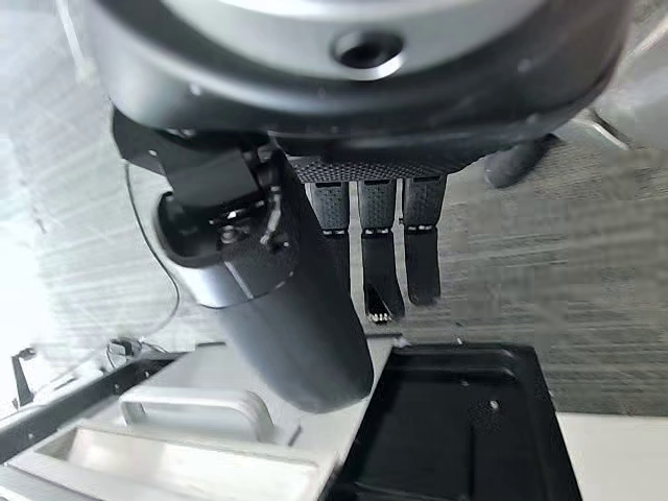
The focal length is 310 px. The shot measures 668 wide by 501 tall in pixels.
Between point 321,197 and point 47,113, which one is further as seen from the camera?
point 47,113

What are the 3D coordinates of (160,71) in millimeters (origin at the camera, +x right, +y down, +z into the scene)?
(-23, -25, 42)

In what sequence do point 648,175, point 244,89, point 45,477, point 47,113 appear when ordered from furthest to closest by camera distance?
point 47,113 → point 648,175 → point 45,477 → point 244,89

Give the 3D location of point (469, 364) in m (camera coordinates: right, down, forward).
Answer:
(0.129, 0.097, 0.293)

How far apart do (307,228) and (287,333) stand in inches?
0.85

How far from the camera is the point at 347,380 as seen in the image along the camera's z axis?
0.073m

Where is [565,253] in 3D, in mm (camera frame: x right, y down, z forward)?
(402, -14, 540)

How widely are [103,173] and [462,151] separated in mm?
1191

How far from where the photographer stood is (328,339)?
0.221 feet

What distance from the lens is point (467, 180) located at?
1.880 feet

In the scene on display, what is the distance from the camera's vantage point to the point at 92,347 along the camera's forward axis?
4.199ft

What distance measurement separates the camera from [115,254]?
105.3 centimetres

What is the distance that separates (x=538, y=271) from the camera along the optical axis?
0.562 m

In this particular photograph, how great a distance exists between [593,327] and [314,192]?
0.636m

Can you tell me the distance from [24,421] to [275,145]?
0.545 meters

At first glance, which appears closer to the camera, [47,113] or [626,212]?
[626,212]

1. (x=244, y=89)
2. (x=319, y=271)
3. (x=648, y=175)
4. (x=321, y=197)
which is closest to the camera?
(x=244, y=89)

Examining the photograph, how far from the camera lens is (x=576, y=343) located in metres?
0.562

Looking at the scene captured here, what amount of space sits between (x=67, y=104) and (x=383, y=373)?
1.235 metres

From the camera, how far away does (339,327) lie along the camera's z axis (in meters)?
0.069

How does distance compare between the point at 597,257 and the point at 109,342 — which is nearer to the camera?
the point at 597,257

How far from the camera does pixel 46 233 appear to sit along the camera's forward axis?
1214mm

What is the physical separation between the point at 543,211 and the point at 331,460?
53.2 cm
